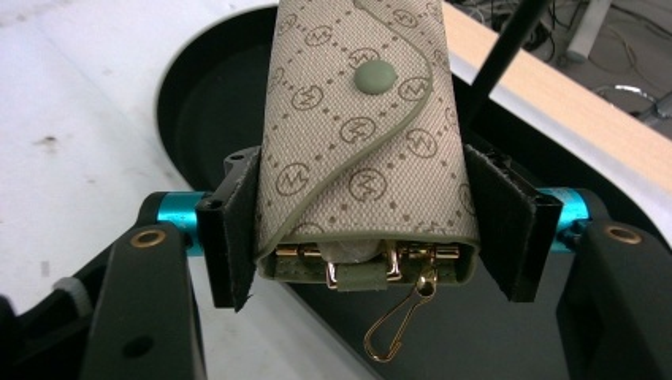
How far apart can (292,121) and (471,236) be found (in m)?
0.058

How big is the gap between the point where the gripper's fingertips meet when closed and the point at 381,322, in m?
0.077

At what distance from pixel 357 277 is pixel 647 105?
141.5 centimetres

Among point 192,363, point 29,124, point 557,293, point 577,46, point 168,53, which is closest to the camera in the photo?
point 192,363

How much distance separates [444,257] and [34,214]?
206 millimetres

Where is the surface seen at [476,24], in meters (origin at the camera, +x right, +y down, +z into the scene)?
(0.119, -0.140, 0.290)

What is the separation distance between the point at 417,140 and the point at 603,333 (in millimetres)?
56

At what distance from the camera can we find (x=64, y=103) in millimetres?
212

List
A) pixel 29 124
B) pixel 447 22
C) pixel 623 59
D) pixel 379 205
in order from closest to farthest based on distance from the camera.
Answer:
1. pixel 379 205
2. pixel 29 124
3. pixel 447 22
4. pixel 623 59

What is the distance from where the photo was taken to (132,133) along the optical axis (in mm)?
206

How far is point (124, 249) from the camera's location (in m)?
0.066

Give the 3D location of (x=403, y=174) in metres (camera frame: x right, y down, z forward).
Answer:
(0.017, -0.004, 0.088)

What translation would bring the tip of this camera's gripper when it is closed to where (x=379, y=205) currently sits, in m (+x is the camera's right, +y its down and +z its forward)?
(0.002, -0.003, -0.027)

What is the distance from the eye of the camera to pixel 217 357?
155 millimetres

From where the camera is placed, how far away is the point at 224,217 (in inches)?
2.89

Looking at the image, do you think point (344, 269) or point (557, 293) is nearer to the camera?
point (344, 269)

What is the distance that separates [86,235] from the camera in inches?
6.92

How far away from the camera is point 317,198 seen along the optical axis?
8.8 centimetres

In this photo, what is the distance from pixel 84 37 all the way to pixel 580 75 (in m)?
1.380

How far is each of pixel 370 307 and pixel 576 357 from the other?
0.107 metres

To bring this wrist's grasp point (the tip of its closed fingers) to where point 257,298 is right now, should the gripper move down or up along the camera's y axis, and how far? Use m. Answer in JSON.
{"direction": "down", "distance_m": 0.047}

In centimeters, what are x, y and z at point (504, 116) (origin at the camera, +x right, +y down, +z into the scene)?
(9.8, -4.2, 19.8)

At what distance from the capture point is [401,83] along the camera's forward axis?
0.314 feet

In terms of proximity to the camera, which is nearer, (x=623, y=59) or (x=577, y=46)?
(x=577, y=46)

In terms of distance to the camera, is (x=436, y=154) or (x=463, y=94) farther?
(x=463, y=94)

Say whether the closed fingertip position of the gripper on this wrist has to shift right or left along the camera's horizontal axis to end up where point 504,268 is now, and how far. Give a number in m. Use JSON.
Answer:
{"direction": "right", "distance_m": 0.032}

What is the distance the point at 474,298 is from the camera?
6.98 inches
